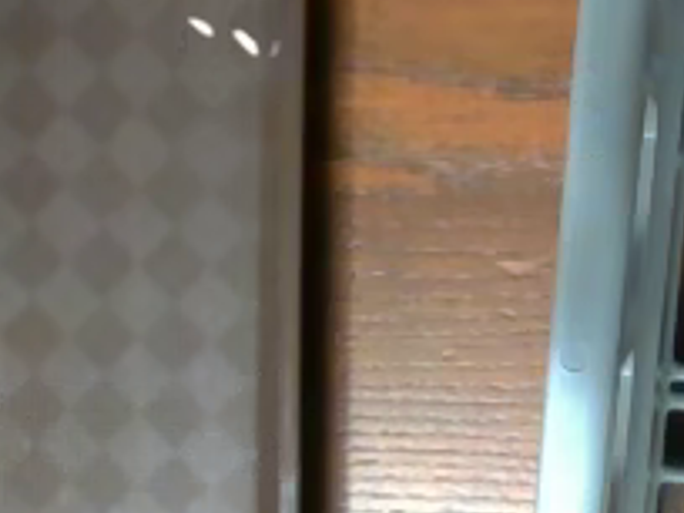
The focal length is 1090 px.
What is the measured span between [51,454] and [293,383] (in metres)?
0.064

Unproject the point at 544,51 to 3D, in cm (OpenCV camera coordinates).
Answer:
(4.5, -4.6, 24.2)

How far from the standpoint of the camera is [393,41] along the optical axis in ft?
0.829

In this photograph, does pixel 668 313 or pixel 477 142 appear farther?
pixel 477 142

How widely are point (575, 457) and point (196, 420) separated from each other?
141mm

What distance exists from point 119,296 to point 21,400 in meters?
0.036

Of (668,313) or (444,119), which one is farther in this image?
(444,119)

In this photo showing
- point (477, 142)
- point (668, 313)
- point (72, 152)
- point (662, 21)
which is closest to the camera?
point (662, 21)

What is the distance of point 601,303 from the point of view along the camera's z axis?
143 mm

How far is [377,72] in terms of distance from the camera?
254mm

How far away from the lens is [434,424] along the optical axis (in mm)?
254

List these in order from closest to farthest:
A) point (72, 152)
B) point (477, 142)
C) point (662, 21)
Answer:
point (662, 21) → point (477, 142) → point (72, 152)

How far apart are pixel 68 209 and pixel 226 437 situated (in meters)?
0.065

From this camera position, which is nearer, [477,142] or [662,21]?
[662,21]

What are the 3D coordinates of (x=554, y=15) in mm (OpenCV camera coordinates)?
(47, -54, 241)

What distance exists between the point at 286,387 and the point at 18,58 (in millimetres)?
99

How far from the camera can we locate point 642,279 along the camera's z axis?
0.542 feet

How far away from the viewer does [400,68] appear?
0.253 m

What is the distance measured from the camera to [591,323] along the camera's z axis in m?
0.144

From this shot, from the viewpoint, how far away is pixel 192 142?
267mm

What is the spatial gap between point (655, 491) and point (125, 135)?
0.146 metres

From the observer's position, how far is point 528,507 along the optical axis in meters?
0.248

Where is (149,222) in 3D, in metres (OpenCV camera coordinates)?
(-0.043, -0.007, 0.271)
